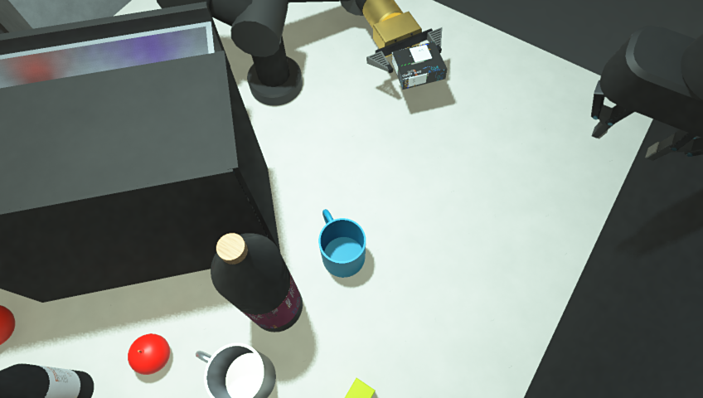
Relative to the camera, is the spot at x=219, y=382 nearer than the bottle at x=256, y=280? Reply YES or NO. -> NO
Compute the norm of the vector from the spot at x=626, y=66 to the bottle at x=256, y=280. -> about 41.8cm
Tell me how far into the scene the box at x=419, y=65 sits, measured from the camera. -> about 82.9cm
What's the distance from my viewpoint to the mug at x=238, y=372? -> about 72.5cm
